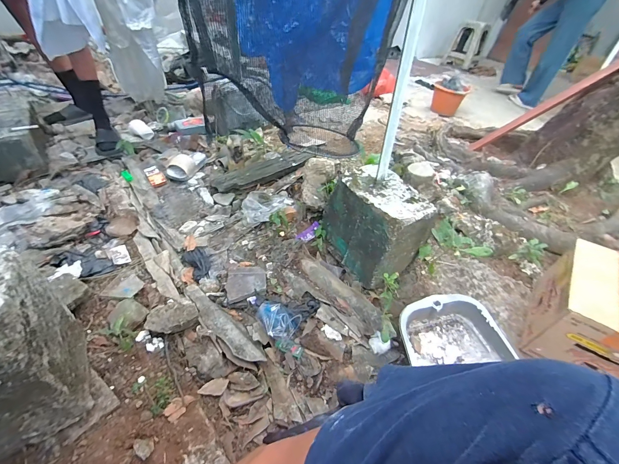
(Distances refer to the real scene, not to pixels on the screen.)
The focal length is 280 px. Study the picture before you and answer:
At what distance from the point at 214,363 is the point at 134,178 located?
874 millimetres

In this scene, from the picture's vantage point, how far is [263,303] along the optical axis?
0.827m

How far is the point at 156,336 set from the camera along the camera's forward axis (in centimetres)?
72.6

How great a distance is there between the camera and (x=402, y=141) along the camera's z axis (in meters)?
1.767

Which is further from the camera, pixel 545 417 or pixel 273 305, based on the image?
pixel 273 305

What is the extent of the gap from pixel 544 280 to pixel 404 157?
809 millimetres

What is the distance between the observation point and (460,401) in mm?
157

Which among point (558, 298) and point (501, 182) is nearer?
point (558, 298)

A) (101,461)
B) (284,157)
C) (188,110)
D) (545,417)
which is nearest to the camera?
(545,417)

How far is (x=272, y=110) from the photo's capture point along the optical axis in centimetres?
159.6

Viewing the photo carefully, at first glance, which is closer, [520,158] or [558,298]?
[558,298]

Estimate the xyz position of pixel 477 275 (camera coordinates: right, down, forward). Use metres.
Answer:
(0.597, 0.154, 1.005)

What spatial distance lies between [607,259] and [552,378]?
35.62 inches

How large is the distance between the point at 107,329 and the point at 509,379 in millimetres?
866

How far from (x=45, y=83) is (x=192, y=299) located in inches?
83.17

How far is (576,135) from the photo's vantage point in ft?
3.996

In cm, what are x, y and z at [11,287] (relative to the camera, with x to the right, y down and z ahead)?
(-46.2, 8.6, 43.9)

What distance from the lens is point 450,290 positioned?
978 mm

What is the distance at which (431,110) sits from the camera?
232.3cm

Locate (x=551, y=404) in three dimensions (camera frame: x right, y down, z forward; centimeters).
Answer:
(11.0, 7.8, 12.9)

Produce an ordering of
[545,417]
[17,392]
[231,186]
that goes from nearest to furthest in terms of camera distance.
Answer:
[545,417] → [17,392] → [231,186]

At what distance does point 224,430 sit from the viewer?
654 mm

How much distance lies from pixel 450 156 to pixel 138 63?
1479mm
